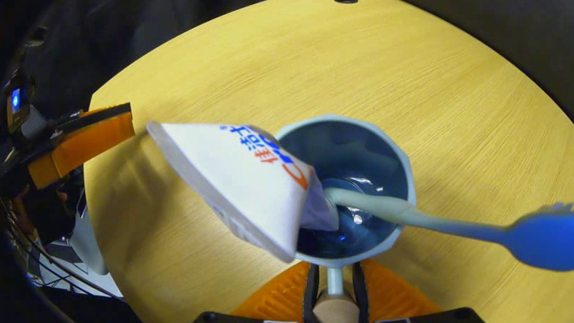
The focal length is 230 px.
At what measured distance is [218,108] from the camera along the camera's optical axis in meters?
0.26

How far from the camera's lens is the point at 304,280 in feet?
0.36

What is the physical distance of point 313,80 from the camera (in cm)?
25.7

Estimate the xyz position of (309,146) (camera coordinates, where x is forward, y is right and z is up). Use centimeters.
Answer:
(13.1, 1.3, 1.0)

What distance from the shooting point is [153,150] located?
0.26 metres

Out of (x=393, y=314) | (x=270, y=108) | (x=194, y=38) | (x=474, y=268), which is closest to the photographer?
(x=393, y=314)

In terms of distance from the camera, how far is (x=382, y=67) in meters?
0.25

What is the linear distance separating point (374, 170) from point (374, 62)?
20.7 cm

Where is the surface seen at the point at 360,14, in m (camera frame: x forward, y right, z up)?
(0.318, 0.115, 0.301)

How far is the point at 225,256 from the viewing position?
0.19 meters

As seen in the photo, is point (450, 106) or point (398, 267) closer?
point (398, 267)

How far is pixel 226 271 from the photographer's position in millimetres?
184

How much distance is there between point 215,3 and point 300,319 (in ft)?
2.51

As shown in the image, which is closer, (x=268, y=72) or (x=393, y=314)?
(x=393, y=314)

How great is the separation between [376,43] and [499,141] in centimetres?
22.6

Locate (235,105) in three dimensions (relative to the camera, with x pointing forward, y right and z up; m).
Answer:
(0.260, -0.062, 0.073)

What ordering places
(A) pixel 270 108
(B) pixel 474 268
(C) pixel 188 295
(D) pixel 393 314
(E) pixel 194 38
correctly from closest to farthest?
(D) pixel 393 314 → (B) pixel 474 268 → (C) pixel 188 295 → (A) pixel 270 108 → (E) pixel 194 38

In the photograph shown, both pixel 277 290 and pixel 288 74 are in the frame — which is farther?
pixel 288 74

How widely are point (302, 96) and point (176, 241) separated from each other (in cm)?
22.1

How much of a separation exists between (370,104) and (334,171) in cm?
12.6

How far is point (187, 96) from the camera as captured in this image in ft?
0.93

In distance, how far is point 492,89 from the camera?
21.0 cm

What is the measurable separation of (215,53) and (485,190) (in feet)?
1.36
